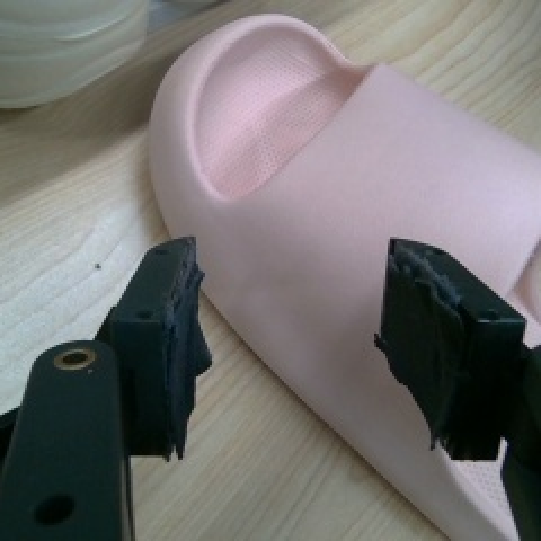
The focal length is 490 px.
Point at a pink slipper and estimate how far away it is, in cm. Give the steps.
Position in the image: (318, 161)
Opposite edges: (294, 388), (452, 107)
Apparent size = sqrt((452 - 294)^2 + (388 - 107)^2) = 322 px
Physical size: about 10.5 cm
Depth = focal length * physical size / apparent size = 490 * 10.5 / 322 = 16.0 cm
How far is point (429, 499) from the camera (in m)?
0.16
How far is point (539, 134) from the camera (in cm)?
27.2
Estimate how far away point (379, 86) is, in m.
0.16
